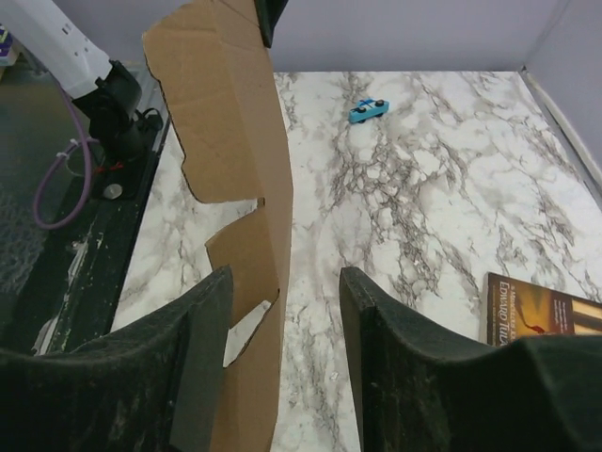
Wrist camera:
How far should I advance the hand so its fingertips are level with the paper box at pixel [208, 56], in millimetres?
54 mm
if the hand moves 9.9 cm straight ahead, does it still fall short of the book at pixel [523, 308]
yep
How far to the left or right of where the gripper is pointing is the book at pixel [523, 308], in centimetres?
28 cm to the right
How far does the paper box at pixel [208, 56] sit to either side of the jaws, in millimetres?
27 mm to the left
